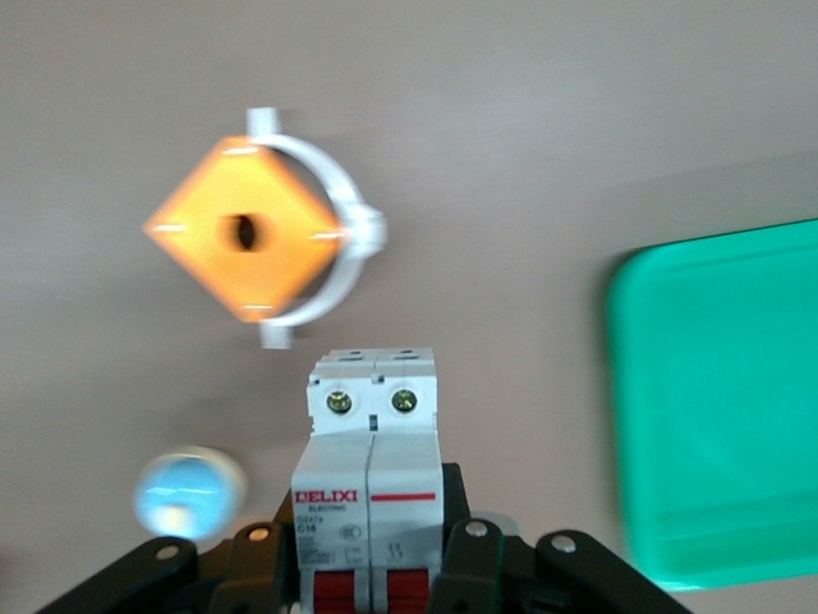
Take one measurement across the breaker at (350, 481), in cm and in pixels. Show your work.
Physical size ≈ 3.6 cm
Edges: (293, 481), (441, 481)
Size in pixels = 441 - 293 = 148 px
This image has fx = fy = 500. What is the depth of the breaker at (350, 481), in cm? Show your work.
Depth = focal length * physical size / size in pixels = 500 * 3.6 / 148 = 12.2 cm
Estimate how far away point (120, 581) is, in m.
0.098
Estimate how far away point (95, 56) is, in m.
0.303
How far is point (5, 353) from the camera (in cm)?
34.3
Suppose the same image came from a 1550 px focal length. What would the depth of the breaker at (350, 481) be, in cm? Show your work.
Depth = focal length * physical size / size in pixels = 1550 * 3.6 / 148 = 37.7 cm
